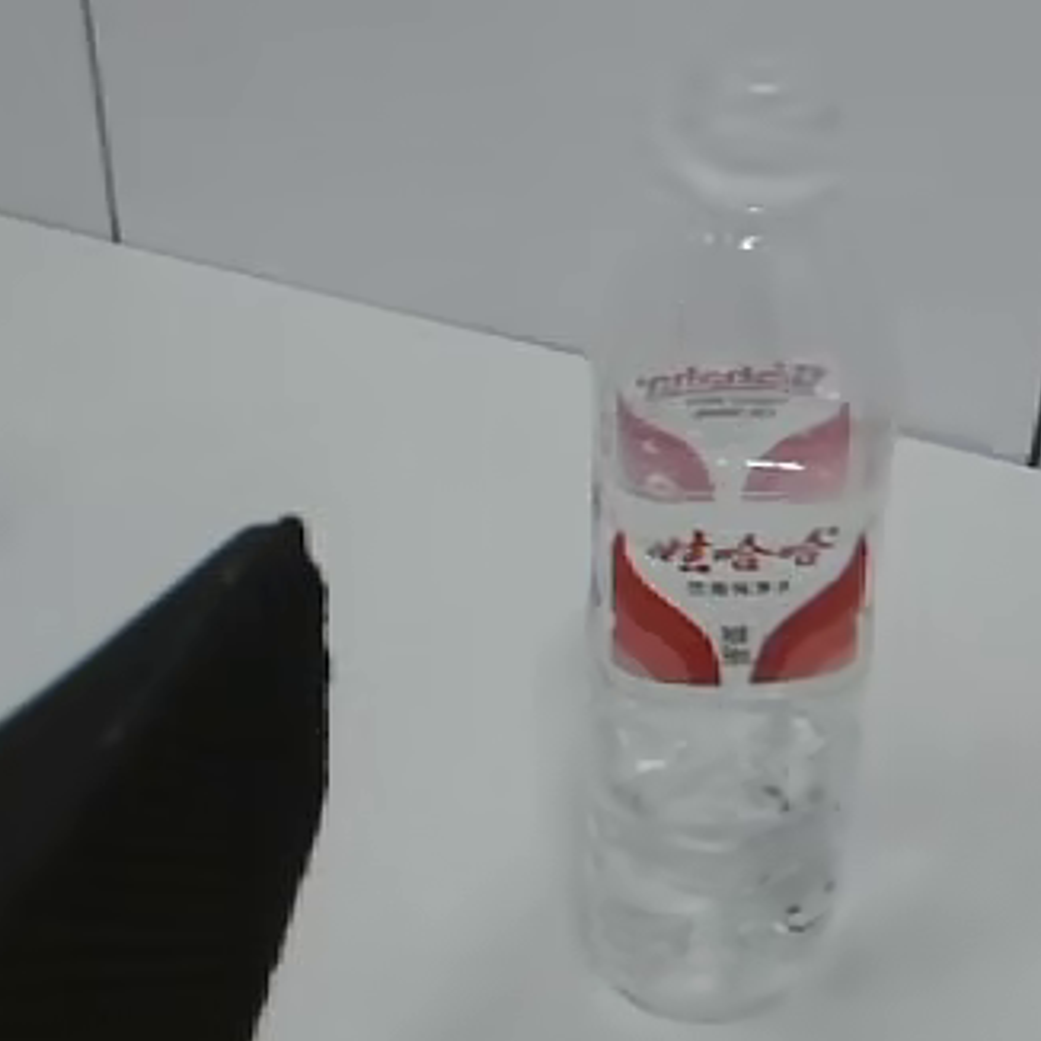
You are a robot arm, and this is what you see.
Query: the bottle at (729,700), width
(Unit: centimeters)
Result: 5.7 cm
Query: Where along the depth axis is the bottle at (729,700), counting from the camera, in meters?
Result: 0.316 m
